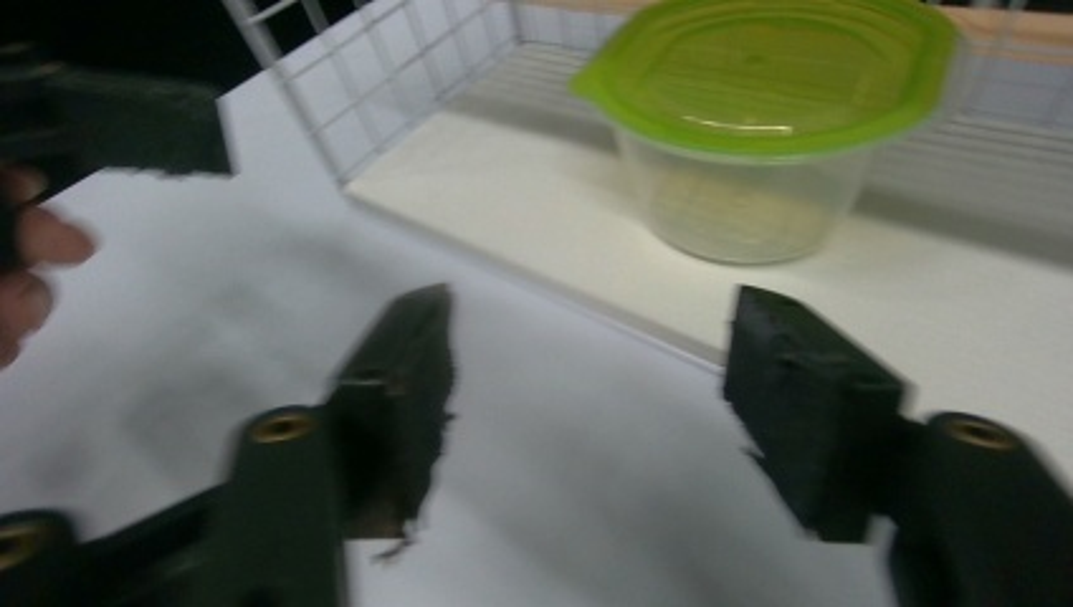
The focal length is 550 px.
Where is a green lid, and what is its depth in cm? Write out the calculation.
Location: (773, 82)
Endpoints: (573, 80), (942, 80)
Apparent span = 942 - 573 = 369 px
Real span: about 10.4 cm
Depth = focal length * real span / apparent span = 550 * 10.4 / 369 = 15.5 cm
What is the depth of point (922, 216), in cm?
19.6
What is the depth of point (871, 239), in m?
0.19
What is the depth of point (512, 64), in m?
0.33
